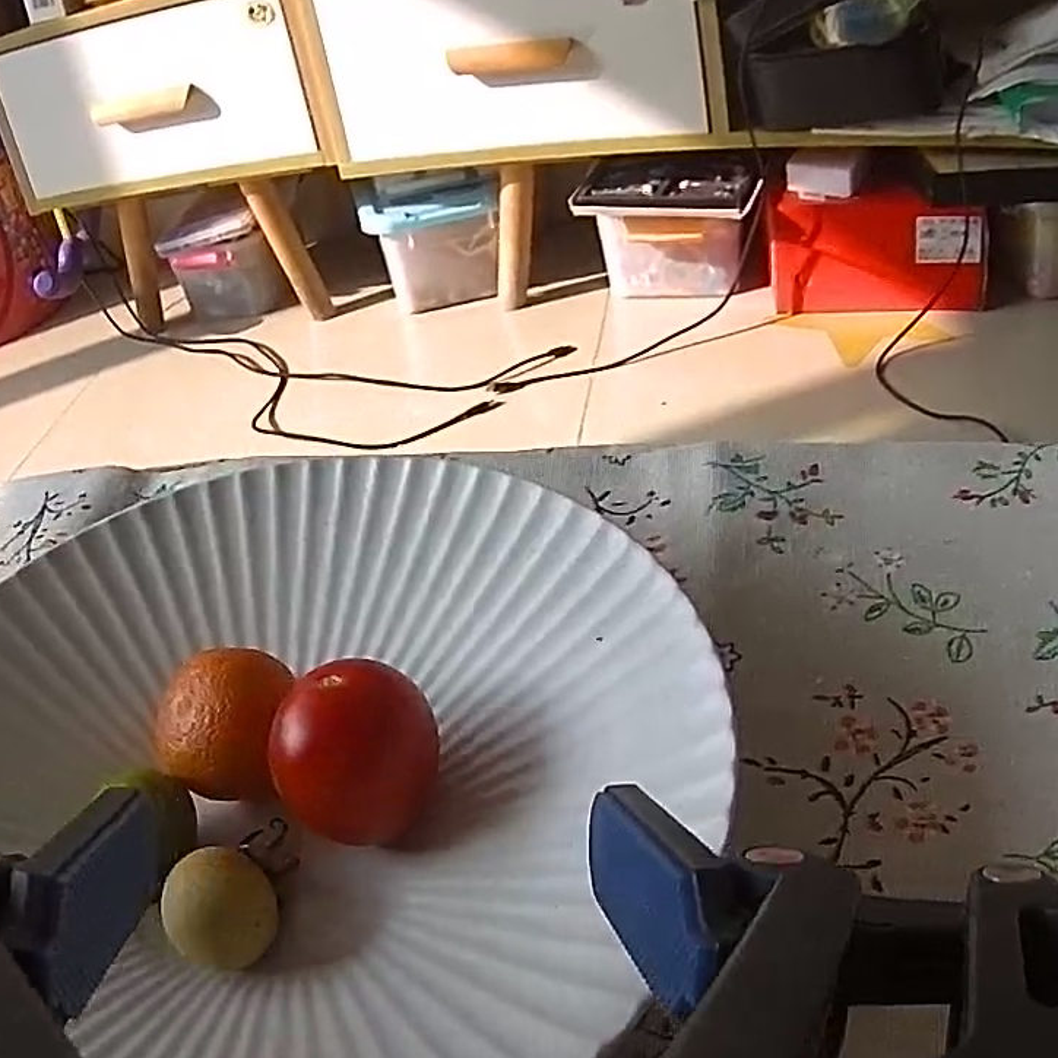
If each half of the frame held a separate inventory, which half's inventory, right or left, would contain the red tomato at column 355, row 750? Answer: left
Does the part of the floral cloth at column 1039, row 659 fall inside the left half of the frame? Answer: no
